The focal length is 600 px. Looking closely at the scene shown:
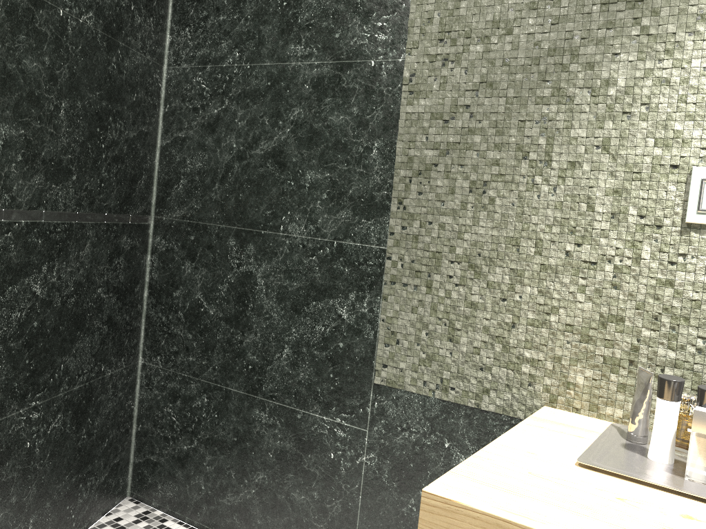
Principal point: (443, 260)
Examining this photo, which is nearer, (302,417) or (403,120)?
(403,120)

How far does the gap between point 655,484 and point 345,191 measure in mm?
1185

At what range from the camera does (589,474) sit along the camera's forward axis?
1115mm

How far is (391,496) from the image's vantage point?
1758 mm

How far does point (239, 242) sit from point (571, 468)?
4.50 ft

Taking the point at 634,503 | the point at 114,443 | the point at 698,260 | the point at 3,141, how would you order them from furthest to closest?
1. the point at 114,443
2. the point at 3,141
3. the point at 698,260
4. the point at 634,503

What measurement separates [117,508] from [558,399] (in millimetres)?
1726

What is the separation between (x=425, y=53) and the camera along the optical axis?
1709mm

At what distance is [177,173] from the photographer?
218 cm

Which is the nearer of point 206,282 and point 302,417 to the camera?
point 302,417

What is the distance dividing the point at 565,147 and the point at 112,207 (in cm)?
147

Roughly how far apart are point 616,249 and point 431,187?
540 millimetres

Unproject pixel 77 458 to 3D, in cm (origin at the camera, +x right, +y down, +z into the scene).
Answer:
(-118, 64, 194)

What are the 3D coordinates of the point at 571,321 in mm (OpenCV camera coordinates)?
(321, 154, 1512)

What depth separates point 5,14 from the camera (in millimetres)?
1438

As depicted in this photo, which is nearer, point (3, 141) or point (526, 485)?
point (526, 485)

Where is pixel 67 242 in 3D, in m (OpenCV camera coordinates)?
(-1.10, -0.05, 1.77)

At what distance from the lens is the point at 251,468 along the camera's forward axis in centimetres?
201

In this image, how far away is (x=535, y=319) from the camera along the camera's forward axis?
156 centimetres

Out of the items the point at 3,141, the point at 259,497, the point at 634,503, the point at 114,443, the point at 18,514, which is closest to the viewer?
the point at 634,503

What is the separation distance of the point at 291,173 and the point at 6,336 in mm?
886

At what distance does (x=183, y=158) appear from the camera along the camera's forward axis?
2.17 meters

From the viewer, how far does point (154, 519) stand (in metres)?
2.16
